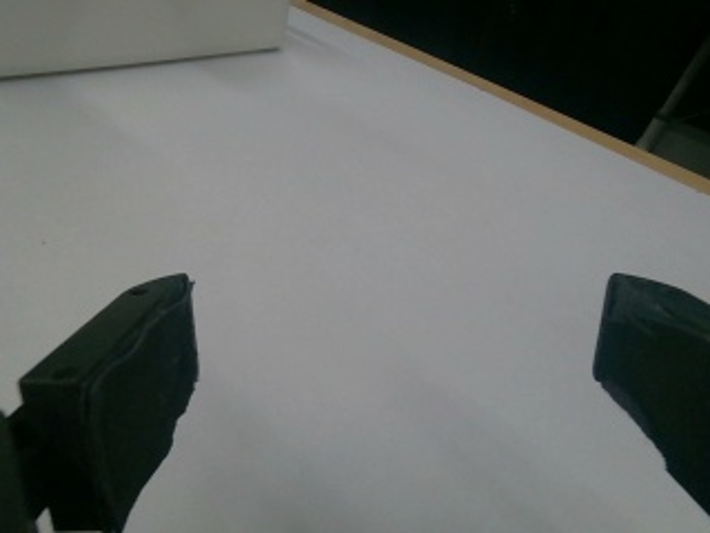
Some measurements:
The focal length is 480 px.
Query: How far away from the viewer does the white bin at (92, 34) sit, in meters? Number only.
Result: 0.316
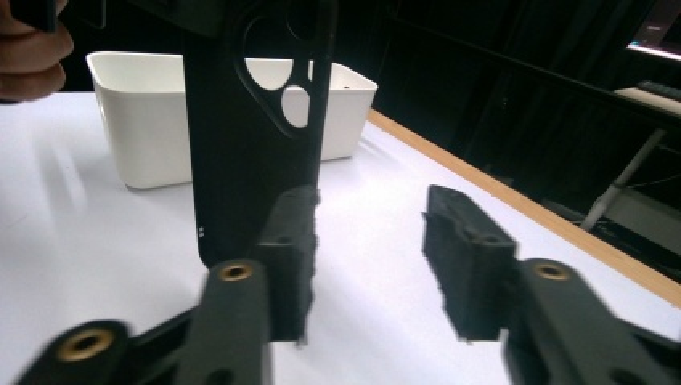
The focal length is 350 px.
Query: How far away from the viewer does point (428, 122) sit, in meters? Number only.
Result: 1.616
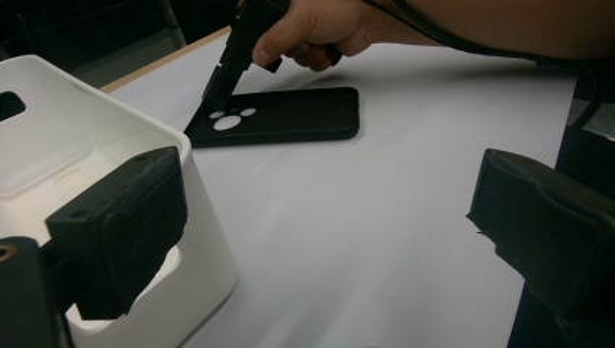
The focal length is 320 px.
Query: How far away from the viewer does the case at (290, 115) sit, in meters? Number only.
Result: 0.305
